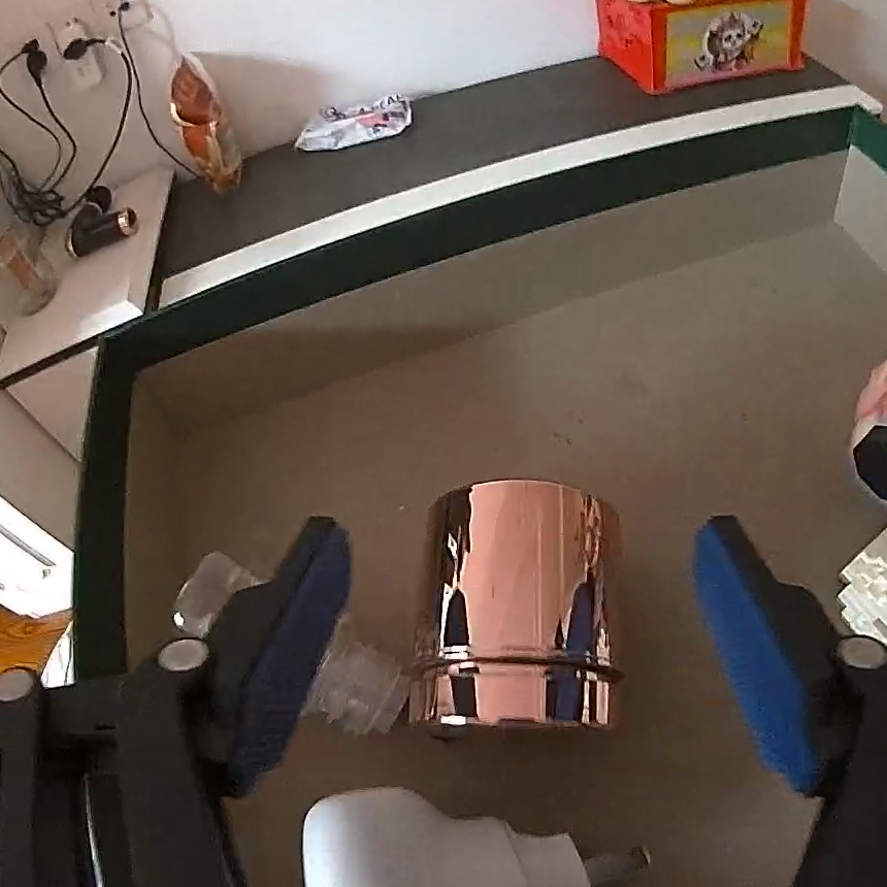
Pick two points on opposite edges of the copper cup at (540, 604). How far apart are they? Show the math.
Physical size ≈ 3.7 cm
Edge pixels: (424, 606), (607, 603)
Size in pixels = √((607 − 424)² + (606 − 603)²) = 183 px
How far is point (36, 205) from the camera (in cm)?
85.9
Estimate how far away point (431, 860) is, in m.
0.087
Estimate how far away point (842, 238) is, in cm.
23.2
